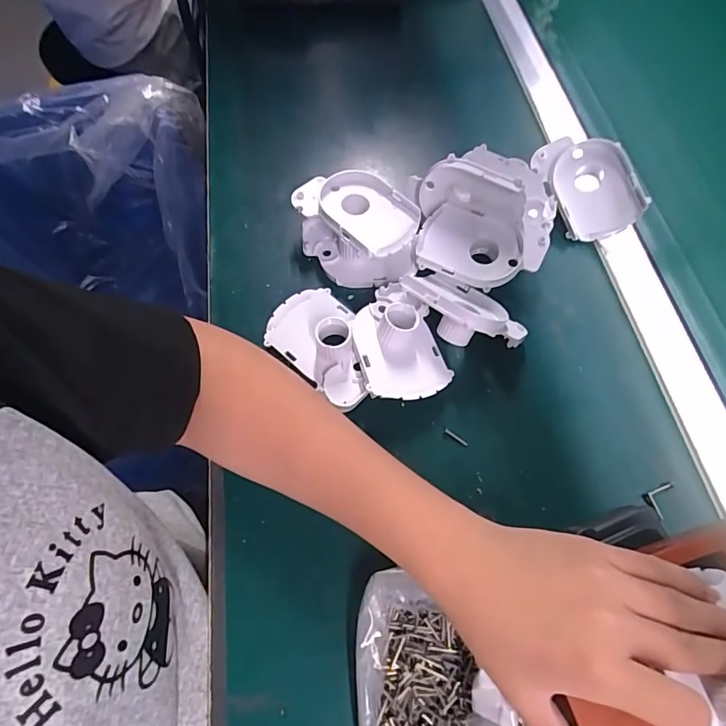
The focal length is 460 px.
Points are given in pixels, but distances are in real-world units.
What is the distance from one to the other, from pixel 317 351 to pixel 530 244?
19.3cm

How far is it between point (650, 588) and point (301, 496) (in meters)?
0.19

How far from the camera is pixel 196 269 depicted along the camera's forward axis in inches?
30.41

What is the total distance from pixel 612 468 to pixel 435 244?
0.22m

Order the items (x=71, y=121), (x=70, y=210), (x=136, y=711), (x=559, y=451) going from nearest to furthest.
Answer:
(x=136, y=711) < (x=559, y=451) < (x=71, y=121) < (x=70, y=210)

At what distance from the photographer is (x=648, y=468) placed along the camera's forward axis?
0.33 m

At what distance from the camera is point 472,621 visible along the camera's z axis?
21.8 cm

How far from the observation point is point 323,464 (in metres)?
0.27

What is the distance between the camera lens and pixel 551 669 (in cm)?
19.9

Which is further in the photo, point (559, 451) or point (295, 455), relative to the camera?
point (559, 451)

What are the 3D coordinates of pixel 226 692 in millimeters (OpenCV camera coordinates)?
(-81, 196, 272)

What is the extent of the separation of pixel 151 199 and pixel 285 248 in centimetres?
57.4

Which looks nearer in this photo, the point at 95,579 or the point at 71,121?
the point at 95,579

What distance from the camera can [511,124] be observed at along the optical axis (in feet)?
1.98

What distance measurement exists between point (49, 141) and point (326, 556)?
28.50 inches

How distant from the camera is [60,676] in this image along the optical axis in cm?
18.5

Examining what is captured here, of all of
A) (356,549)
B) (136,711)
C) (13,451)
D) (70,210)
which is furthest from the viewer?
(70,210)

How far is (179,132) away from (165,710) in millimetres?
671

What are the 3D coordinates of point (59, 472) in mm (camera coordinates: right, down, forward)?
(-134, 49, 203)

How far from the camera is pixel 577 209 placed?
0.41m

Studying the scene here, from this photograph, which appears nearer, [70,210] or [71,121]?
[71,121]

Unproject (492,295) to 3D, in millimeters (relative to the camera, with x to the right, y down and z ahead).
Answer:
(105, -55, 372)

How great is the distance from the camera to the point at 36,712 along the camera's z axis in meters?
0.18
